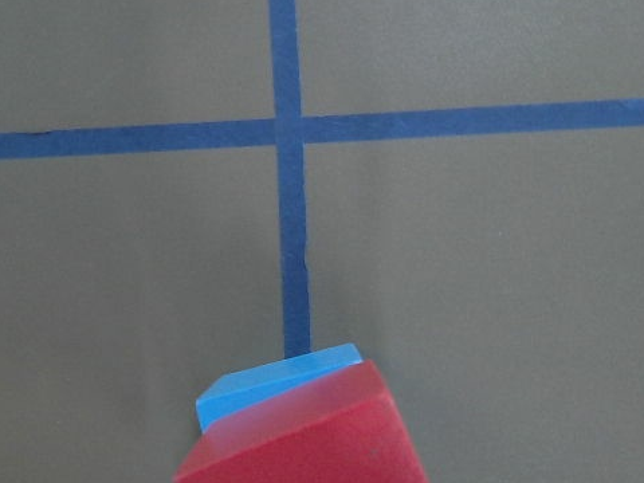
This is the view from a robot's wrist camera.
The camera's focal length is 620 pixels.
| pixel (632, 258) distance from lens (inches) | 9.0 |
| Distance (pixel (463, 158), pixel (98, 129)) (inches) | 5.3 |
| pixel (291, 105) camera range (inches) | 9.1 |
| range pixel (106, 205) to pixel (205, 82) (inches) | 2.3 |
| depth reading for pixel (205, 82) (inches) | 9.1 |
